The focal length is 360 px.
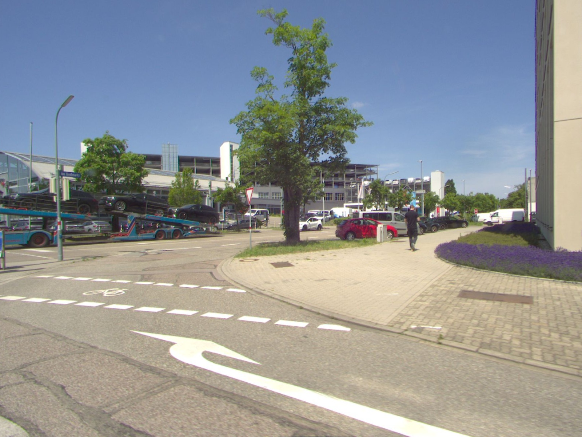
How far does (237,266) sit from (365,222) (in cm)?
1223

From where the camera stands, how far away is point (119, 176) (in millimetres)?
28760

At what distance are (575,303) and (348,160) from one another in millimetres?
13828

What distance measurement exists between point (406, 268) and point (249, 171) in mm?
11509

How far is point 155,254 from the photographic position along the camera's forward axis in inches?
651

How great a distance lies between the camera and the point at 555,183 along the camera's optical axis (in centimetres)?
1286

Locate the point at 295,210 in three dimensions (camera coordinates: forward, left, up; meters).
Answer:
(18.96, -0.27, 0.42)

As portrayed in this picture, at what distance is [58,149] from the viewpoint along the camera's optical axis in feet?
86.6

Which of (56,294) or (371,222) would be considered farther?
(371,222)

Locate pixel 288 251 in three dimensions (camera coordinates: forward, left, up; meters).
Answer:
(15.71, 0.10, -1.40)

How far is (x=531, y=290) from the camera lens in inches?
274

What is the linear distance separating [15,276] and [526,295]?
1302 cm

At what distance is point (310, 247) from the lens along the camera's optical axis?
1659cm

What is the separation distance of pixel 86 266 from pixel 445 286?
11.6 metres

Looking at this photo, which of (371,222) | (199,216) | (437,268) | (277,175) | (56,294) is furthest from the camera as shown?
(199,216)

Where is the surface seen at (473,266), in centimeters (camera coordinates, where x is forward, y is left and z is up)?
(950, -502, -127)

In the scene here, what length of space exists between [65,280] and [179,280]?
116 inches

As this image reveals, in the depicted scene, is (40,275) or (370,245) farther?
(370,245)

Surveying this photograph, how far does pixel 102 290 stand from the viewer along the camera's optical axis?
8.49 metres

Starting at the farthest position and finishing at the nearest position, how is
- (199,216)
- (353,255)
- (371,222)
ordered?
(199,216), (371,222), (353,255)

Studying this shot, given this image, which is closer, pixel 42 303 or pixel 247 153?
pixel 42 303

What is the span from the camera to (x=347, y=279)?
9069 millimetres

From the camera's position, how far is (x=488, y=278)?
8.21 m
